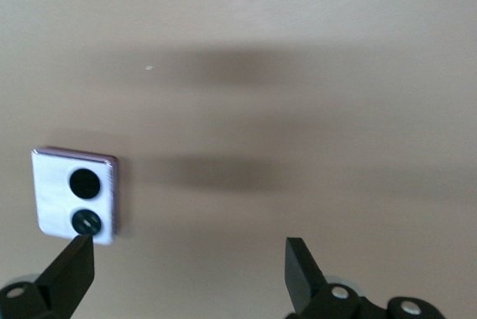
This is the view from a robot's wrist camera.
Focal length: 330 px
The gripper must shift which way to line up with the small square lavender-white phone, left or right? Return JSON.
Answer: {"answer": "left"}
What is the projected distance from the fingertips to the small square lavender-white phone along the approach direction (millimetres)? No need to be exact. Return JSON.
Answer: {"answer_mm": 120}
